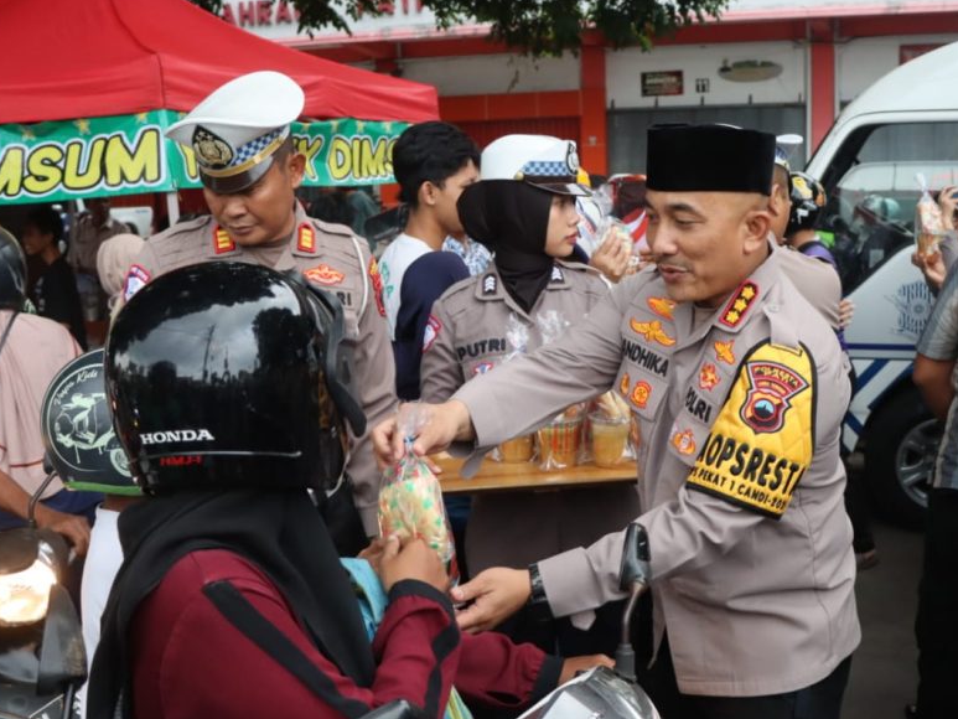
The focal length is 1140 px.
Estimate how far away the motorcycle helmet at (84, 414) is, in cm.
218.2
